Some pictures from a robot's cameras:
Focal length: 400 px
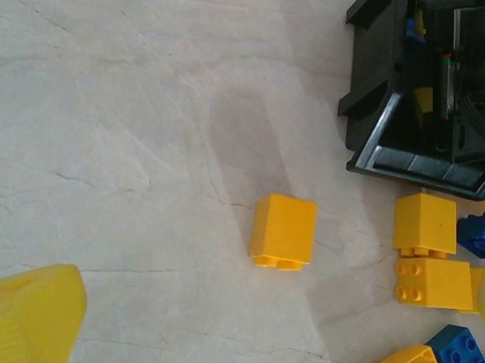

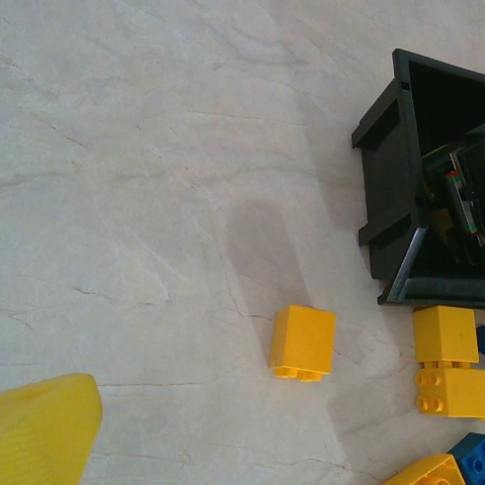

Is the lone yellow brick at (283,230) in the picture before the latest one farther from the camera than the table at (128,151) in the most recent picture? no
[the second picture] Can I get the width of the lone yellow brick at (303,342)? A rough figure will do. 4 cm
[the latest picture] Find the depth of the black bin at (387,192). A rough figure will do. 29 cm
